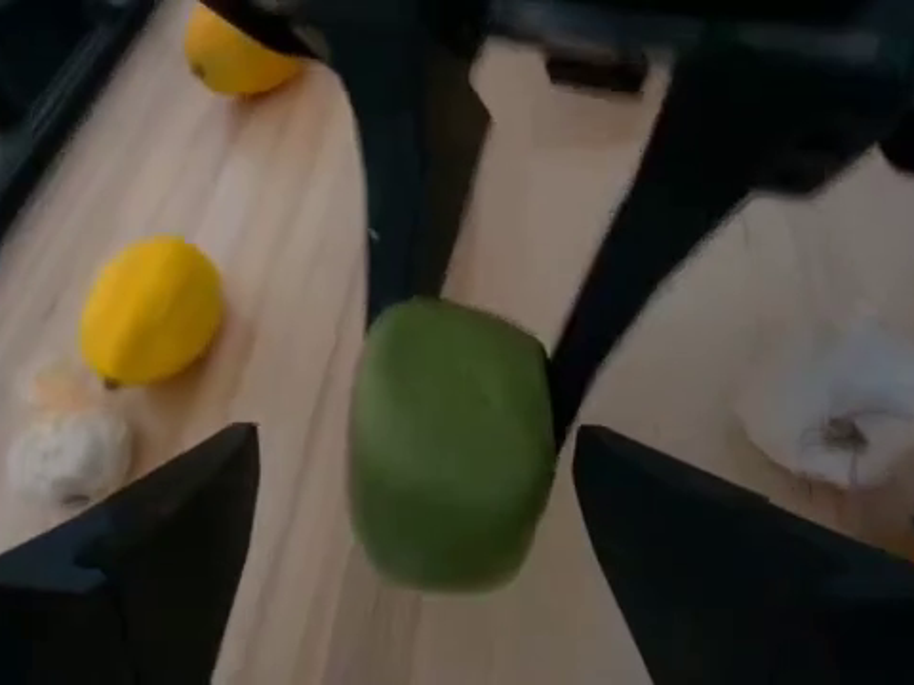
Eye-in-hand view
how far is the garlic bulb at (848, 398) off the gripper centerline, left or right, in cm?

Maybe 10.2 cm to the right.

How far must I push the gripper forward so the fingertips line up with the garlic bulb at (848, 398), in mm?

About 35 mm.

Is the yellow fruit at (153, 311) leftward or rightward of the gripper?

Left, I think.

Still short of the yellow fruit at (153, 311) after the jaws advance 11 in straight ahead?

No.

